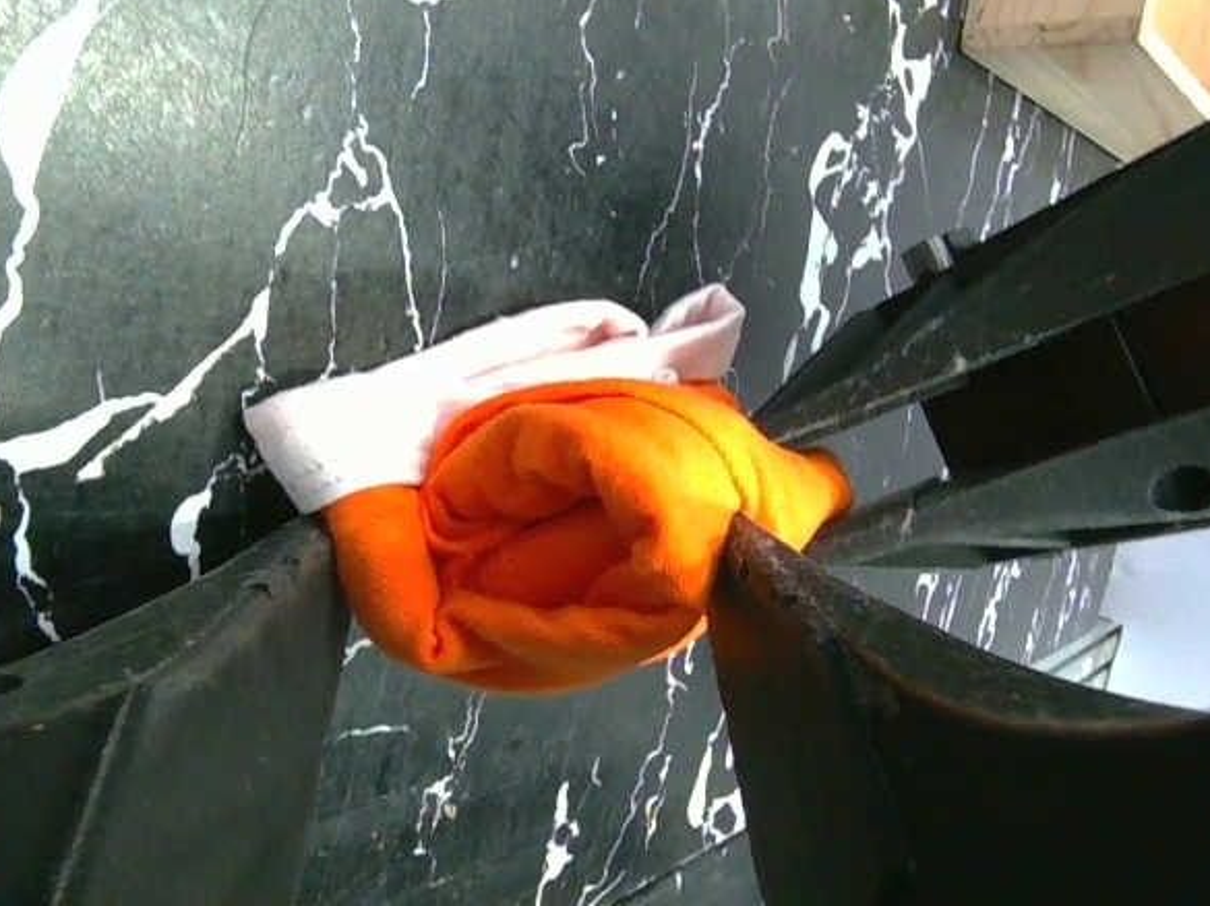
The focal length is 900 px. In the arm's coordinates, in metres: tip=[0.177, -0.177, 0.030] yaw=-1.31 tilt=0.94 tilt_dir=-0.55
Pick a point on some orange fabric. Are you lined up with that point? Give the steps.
Orange fabric: pixel (524, 569)
Spot straight below the gripper: (521, 524)
Offset right in the image ≈ -0.012 m
Offset up in the image ≈ 0.000 m
Image right, in the arm's axes = (cos(yaw), sin(yaw)) = (cos(-1.31), sin(-1.31)) = (0.258, -0.966)
Image up, in the arm's axes = (-sin(yaw), cos(yaw)) = (0.966, 0.258)
Move = offset right · image right + offset up · image up = -0.012 · (0.258, -0.966) + 0.000 · (0.966, 0.258) = (-0.003, 0.012) m
Target = tip + move = (0.177, -0.177) + (-0.003, 0.012) = (0.174, -0.165) m
Length of the move = √((-0.003)² + 0.012²) = 0.012 m
Lined up (within 0.02 m)? 0.012 < 0.02, so yes
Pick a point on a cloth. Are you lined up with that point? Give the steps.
Cloth: pixel (342, 431)
Spot straight below the gripper: (521, 524)
Offset right in the image ≈ -0.026 m
Offset up in the image ≈ 0.018 m
Image right, in the arm's axes = (cos(yaw), sin(yaw)) = (cos(-1.31), sin(-1.31)) = (0.258, -0.966)
Image up, in the arm's axes = (-sin(yaw), cos(yaw)) = (0.966, 0.258)
Move = offset right · image right + offset up · image up = -0.026 · (0.258, -0.966) + 0.018 · (0.966, 0.258) = (0.011, 0.030) m
Target = tip + move = (0.177, -0.177) + (0.011, 0.030) = (0.188, -0.147) m
Length of the move = √(0.011² + 0.030²) = 0.032 m
Lined up (within 0.02 m)? 0.032 ≥ 0.02, so no
